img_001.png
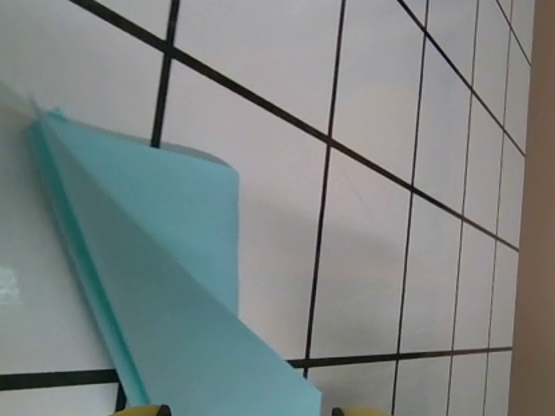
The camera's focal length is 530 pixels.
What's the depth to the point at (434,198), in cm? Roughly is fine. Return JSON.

{"result_cm": 36}

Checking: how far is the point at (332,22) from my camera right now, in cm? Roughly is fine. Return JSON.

{"result_cm": 25}

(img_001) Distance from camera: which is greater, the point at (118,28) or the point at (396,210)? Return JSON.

{"result": "point at (396,210)"}

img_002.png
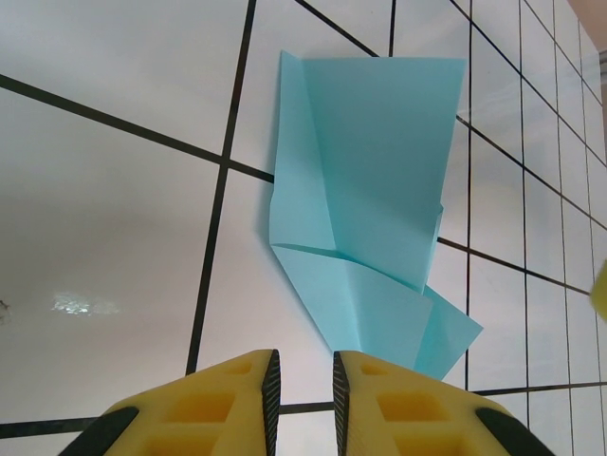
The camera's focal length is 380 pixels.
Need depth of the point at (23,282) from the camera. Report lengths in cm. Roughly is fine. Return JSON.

{"result_cm": 11}

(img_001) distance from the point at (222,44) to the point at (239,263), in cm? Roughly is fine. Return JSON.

{"result_cm": 8}

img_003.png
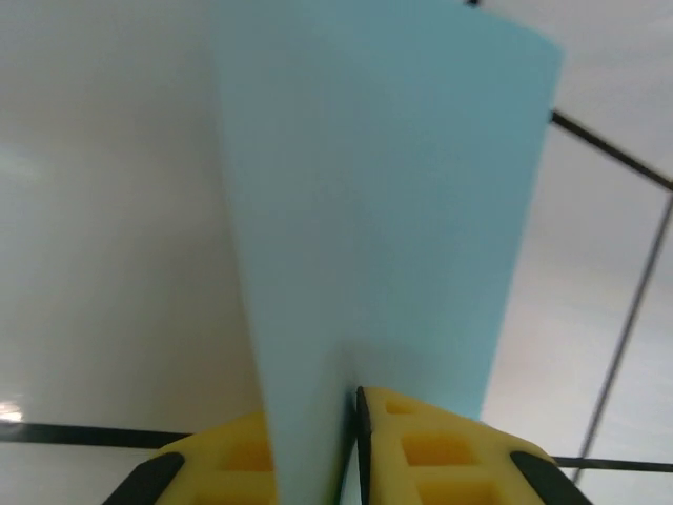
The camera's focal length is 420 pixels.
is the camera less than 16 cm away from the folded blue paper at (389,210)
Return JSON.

{"result": true}

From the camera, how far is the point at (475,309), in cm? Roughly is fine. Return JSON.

{"result_cm": 12}

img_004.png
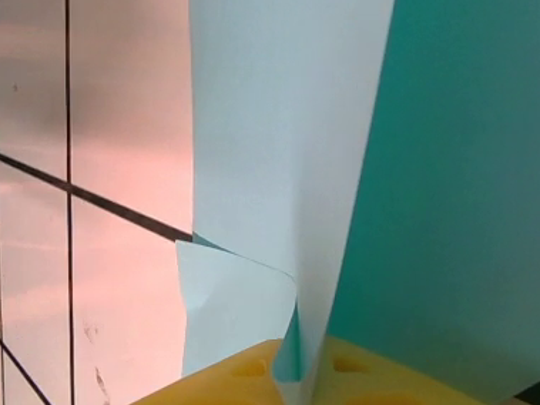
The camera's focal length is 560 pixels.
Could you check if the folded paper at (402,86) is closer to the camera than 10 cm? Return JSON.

{"result": true}

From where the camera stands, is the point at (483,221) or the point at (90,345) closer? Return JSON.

{"result": "point at (483,221)"}

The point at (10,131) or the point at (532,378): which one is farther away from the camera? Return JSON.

{"result": "point at (10,131)"}

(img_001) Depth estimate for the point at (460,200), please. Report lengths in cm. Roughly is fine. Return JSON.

{"result_cm": 41}

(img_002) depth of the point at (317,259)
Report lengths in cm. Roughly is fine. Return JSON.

{"result_cm": 18}

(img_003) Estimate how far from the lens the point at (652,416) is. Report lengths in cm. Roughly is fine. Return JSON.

{"result_cm": 16}

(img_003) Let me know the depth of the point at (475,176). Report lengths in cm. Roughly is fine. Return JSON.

{"result_cm": 11}

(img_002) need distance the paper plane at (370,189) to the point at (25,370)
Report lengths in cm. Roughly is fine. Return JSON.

{"result_cm": 15}

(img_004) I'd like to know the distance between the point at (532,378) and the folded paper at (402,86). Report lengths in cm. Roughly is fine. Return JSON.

{"result_cm": 5}

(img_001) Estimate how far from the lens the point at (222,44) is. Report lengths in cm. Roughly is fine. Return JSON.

{"result_cm": 19}

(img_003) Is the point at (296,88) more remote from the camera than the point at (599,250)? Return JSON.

{"result": false}

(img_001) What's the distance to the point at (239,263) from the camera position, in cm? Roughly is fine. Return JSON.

{"result_cm": 19}

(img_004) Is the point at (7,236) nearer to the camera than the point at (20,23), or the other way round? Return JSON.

{"result": "point at (20,23)"}

